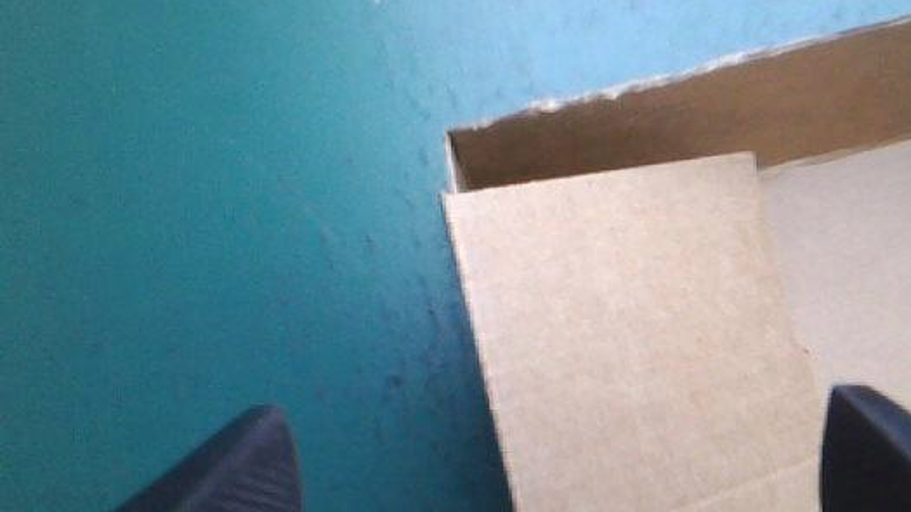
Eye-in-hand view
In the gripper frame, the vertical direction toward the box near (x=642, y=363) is down.
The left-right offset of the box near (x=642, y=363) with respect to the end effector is 24 mm right.
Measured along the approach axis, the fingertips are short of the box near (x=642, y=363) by 96 mm.
